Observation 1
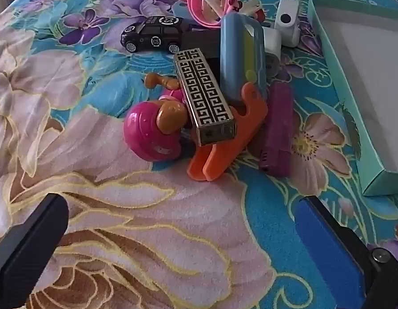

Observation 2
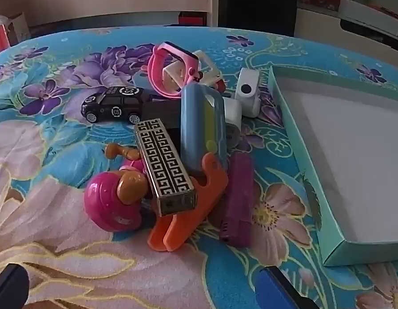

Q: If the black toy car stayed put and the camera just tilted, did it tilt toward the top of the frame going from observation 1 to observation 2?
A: yes
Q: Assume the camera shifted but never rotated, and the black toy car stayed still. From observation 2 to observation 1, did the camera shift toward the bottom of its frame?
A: yes
